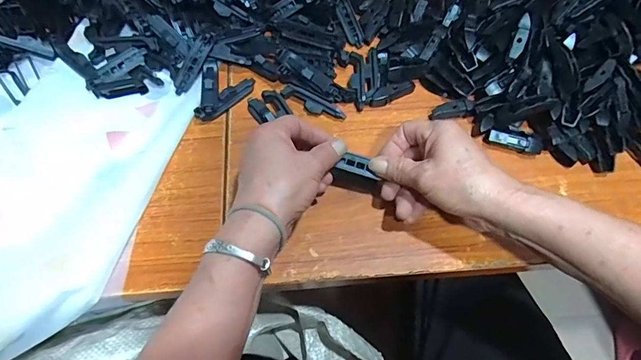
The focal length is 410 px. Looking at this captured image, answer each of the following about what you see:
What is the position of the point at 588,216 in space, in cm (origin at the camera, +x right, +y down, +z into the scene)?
(18.7, 2.6, 28.3)

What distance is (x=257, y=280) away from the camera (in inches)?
11.22

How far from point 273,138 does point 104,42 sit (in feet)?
0.905

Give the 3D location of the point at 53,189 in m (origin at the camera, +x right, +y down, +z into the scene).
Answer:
(-0.261, 0.009, 0.399)

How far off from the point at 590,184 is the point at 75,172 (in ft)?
1.694

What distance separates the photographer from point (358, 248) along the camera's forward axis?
1.249 feet

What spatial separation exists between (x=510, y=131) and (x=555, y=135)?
46 millimetres

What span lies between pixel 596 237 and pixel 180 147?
37.6 cm

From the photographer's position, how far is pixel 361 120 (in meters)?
0.442

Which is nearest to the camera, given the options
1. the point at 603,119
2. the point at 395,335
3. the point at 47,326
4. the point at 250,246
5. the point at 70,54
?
the point at 250,246

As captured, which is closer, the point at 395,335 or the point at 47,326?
the point at 47,326

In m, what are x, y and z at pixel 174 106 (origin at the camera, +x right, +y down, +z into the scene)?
(-0.160, -0.081, 0.448)

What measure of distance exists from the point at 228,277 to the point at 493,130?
30.4cm

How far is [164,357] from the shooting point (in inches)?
9.25

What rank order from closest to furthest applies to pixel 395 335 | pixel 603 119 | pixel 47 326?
pixel 47 326 → pixel 603 119 → pixel 395 335

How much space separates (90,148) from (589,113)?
514mm

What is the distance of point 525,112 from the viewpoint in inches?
16.01

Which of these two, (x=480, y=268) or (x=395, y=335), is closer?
(x=480, y=268)

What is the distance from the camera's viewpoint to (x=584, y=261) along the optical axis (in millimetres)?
283

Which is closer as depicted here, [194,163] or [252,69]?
[194,163]

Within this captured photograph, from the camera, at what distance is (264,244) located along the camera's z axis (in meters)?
0.283

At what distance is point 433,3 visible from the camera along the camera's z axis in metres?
0.488

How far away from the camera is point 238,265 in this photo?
0.275 metres
